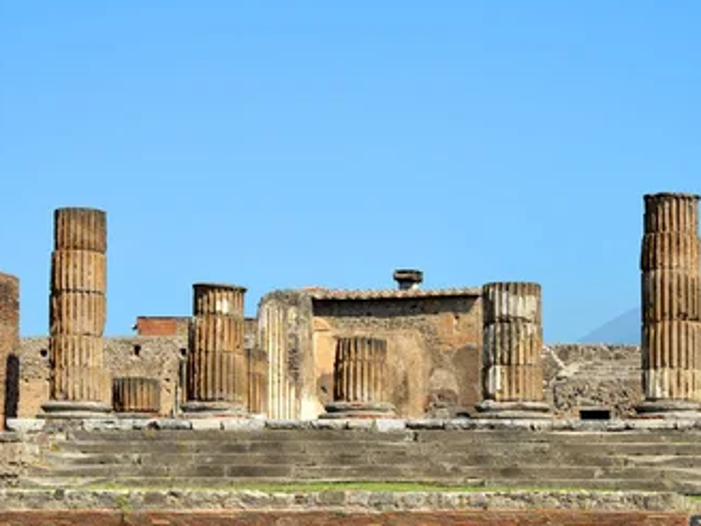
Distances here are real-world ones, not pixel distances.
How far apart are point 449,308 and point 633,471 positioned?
46.6 feet

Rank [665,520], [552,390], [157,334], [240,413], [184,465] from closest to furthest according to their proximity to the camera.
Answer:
[665,520]
[184,465]
[240,413]
[552,390]
[157,334]

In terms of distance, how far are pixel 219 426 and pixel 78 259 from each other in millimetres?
3574

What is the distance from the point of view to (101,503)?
16701 mm

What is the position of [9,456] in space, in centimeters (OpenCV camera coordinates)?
(-337, 191, 1991)

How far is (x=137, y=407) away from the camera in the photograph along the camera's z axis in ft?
79.8

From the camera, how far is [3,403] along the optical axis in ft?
80.0

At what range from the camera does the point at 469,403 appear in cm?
3219

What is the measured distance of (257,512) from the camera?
16059mm

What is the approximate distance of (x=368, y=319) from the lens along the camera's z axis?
33240 mm

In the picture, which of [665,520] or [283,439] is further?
[283,439]

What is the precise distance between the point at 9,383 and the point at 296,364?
9095 mm

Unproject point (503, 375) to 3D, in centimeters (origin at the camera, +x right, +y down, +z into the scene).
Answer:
(173, 127, 2294)

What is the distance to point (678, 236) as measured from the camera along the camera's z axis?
22.3m

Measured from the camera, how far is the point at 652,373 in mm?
22104

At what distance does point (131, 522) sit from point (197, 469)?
3.30 meters

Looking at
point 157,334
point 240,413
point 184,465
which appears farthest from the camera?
point 157,334

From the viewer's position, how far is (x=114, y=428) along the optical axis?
21.3m

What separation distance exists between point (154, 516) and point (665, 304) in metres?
7.95

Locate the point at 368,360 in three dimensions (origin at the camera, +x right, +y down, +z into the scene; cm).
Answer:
(21, 114, 2366)

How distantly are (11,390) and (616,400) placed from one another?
1047 centimetres

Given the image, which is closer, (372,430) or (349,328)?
(372,430)

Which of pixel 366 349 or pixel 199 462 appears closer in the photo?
pixel 199 462
